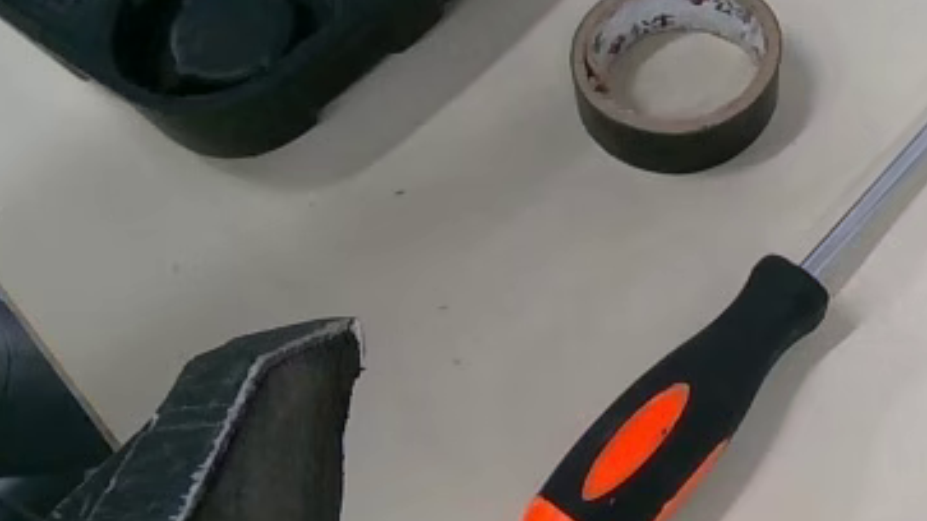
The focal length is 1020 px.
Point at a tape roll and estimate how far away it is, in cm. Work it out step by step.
Location: (703, 3)
Endpoints: (573, 72), (777, 72)
Span in the image = 777 - 573 = 204 px
Physical span ~ 4.9 cm
Depth = focal length * physical span / span in the image = 1020 * 4.9 / 204 = 24.5 cm
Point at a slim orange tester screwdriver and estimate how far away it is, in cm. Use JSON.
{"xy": [657, 443], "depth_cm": 20.1}
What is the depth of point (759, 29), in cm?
25.0
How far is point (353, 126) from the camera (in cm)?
26.6
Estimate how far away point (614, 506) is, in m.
0.196
